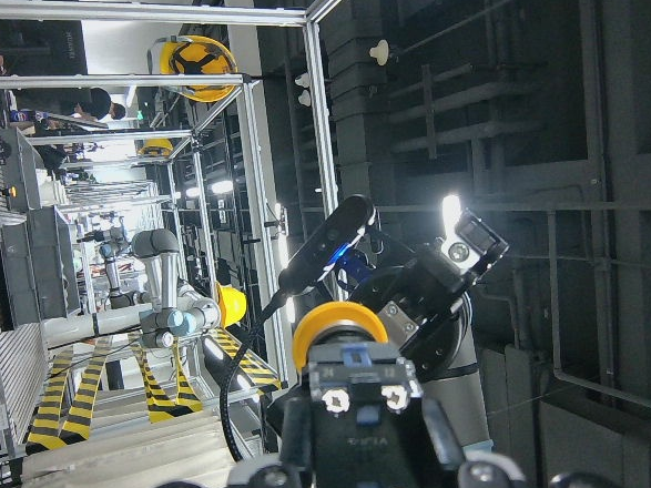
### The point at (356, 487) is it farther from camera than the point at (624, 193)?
No.

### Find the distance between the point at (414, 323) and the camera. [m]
0.27 m.

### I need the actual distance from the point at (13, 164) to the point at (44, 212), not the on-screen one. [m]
0.47 m.

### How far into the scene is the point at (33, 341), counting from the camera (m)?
2.25 m.

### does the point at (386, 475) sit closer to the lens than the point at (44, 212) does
Yes.

